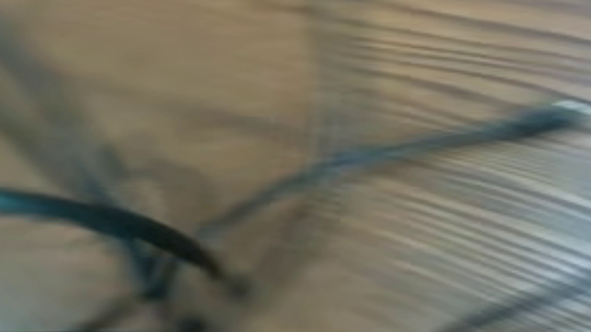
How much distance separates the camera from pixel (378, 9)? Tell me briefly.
Estimated at 351 mm.

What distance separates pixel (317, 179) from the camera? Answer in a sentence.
The depth is 345 mm.

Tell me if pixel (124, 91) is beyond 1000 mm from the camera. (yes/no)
no

